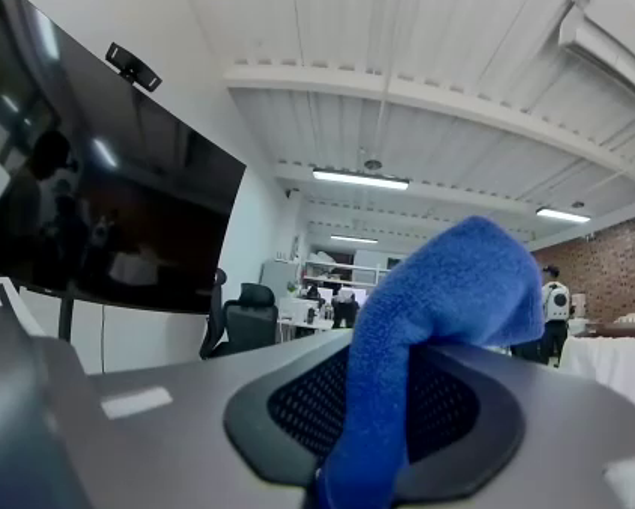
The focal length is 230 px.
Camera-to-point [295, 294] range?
Point [295, 294] sits about 9.8 feet away.
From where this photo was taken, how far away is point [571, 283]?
Estimated at 8.2 feet.
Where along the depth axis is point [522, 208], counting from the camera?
The camera is 8.5 feet from point [522, 208].
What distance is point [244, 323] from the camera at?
Roughly 5.6 feet.
